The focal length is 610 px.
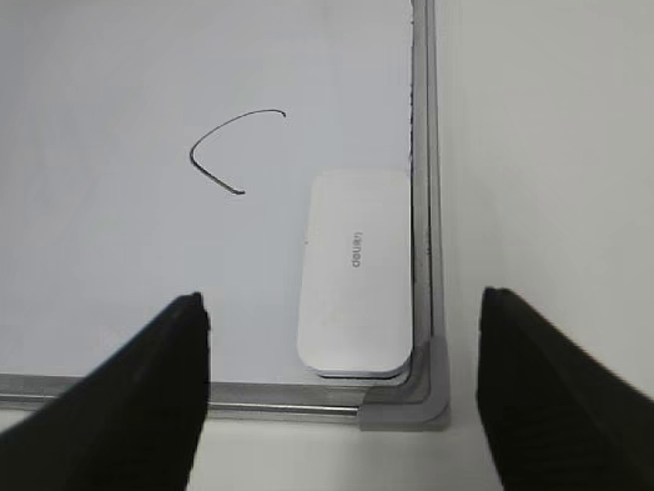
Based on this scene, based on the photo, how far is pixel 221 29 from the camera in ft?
1.672

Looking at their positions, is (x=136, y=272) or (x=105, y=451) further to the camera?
(x=136, y=272)

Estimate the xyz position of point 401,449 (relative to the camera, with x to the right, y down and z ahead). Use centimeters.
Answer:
(3.9, 10.5, 32.6)

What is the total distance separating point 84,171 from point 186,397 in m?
0.375

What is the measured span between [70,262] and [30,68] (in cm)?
21.0

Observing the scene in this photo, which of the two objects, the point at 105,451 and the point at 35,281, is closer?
the point at 105,451

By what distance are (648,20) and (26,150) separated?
1.608 ft

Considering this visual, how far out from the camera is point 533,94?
44.3 cm

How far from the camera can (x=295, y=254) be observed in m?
0.383

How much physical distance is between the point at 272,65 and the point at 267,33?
0.138 feet

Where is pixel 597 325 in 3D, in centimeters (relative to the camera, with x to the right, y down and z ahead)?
(15.2, 4.5, 34.6)

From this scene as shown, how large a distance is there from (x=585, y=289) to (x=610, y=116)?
0.467 ft

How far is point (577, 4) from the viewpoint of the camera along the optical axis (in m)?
0.492

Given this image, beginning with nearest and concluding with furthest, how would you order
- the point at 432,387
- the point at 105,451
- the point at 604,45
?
the point at 105,451
the point at 432,387
the point at 604,45

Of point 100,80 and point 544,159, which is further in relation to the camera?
point 100,80

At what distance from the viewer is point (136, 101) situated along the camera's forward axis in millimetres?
474

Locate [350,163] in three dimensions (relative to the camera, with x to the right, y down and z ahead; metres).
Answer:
(0.016, -0.056, 0.414)

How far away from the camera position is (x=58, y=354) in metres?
0.369

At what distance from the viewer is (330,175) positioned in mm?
407

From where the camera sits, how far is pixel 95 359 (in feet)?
1.197

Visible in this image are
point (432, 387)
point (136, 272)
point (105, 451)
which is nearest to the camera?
point (105, 451)

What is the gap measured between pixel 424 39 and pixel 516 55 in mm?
72

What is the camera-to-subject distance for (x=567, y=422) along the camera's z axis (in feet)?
0.274
